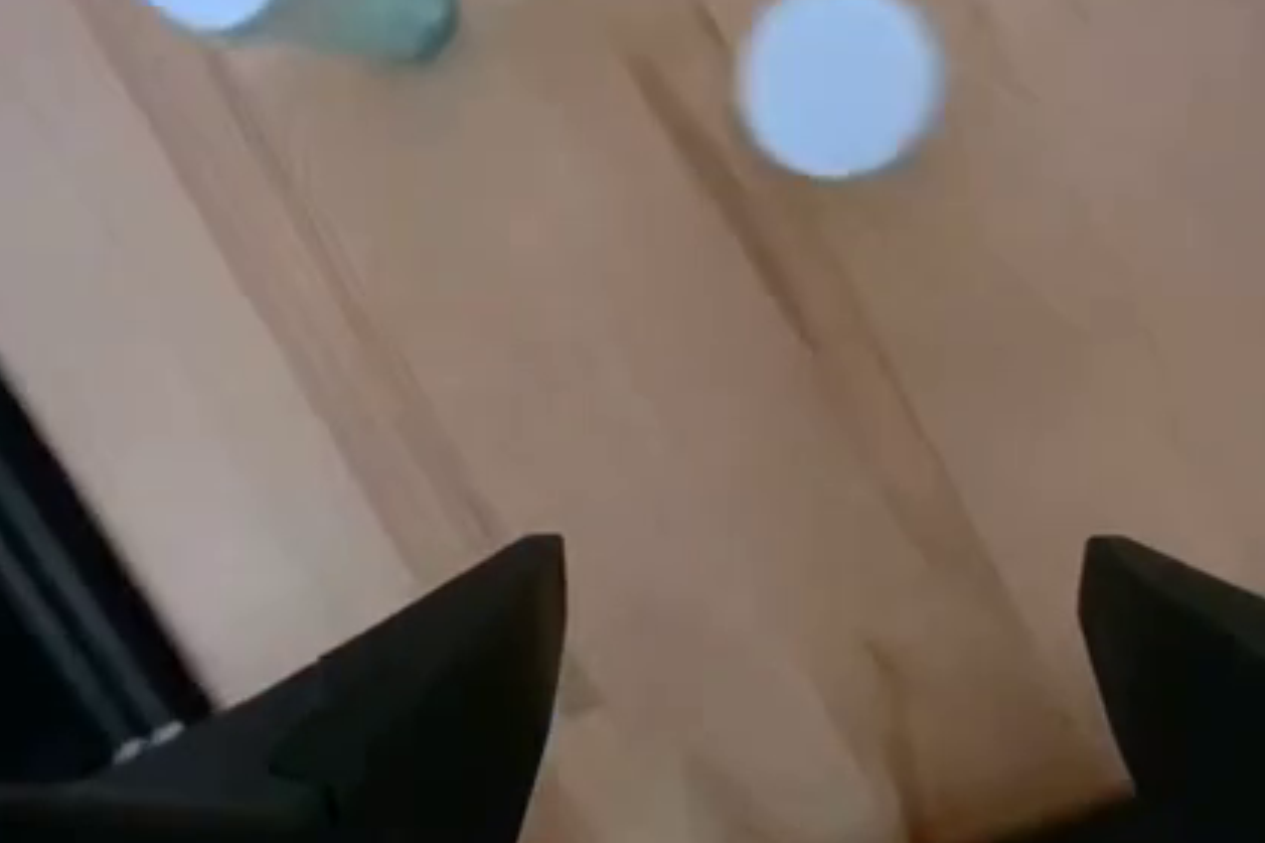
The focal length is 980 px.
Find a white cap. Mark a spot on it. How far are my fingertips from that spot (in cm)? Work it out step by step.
Where the fingertips would meet: pixel (842, 567), depth ≈ 10.9 cm
White cap: pixel (843, 61), depth ≈ 13.0 cm
Ahead = object depth - fingertip depth = 13.0 - 10.9 = 2.1 cm
Right of the fingertips ≈ 0.2 cm
Down from the fingertips ≈ -6.4 cm
Straight-line distance = sqrt(ahead^2 + right^2 + down^2) = sqrt(2.1^2 + 0.2^2 + (-6.4)^2) = 6.7 cm
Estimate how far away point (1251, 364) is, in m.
0.19
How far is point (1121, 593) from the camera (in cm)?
9.9
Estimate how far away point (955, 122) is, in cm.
18.7
